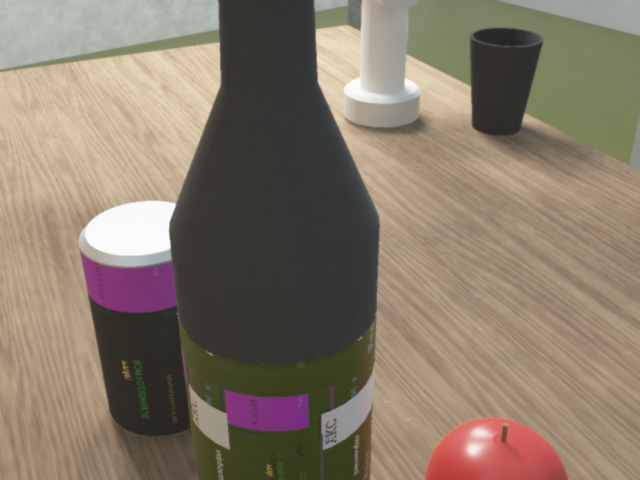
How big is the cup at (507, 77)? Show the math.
Real size ≈ 11.6 cm
Opposite edges: (507, 27), (507, 134)
Size in the image = 134 - 27 = 107 px
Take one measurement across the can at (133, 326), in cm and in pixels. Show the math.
Real size ≈ 13.0 cm
Opposite edges: (125, 205), (142, 435)
Size in the image = √((142 - 125)² + (435 - 205)²) = 231 px
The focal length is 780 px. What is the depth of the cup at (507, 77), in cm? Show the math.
Depth = focal length · real size / size in the image = 780 · 11.6 / 107 = 84.6 cm
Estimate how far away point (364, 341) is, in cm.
28.4
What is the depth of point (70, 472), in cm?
42.3
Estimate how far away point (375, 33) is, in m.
0.81
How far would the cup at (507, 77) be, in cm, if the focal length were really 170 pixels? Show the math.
Depth = focal length · real size / size in the image = 170 · 11.6 / 107 = 18.4 cm
